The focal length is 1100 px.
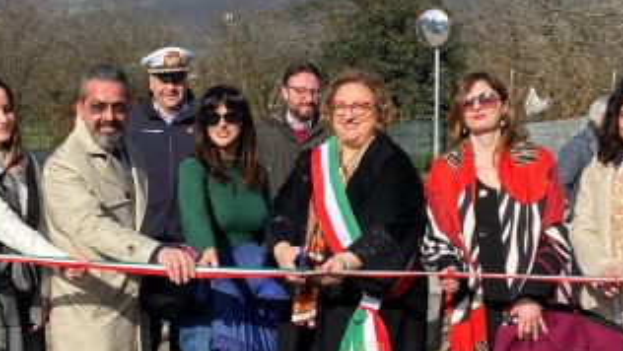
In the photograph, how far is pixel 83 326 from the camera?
4.50 metres

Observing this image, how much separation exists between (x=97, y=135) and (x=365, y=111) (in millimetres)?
1108

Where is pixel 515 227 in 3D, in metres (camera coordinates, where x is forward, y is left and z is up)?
(4.19, -0.78, -0.20)

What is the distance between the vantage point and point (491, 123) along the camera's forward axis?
168 inches

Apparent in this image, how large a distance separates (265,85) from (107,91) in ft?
67.6

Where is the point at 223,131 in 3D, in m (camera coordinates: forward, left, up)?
(4.55, 0.36, 0.18)

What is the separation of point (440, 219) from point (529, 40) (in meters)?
18.4

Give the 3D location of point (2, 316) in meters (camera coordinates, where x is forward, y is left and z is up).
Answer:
(4.48, 1.25, -0.57)

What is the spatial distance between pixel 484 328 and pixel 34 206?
1902 mm

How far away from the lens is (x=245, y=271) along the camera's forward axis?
431 cm

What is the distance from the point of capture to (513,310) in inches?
164

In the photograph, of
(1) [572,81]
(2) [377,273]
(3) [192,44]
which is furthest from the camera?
(3) [192,44]

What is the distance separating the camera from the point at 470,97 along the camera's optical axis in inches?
168

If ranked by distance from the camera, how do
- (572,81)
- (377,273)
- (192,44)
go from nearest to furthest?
(377,273) → (572,81) → (192,44)

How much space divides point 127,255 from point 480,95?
1.52 meters

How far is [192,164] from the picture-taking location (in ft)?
15.0

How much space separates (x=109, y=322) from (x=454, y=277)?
144cm

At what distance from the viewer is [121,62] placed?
971 inches

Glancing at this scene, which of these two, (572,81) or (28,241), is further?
(572,81)

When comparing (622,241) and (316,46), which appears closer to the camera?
(622,241)

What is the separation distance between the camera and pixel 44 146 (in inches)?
541

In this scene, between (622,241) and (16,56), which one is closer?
(622,241)

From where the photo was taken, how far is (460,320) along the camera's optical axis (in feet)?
14.1
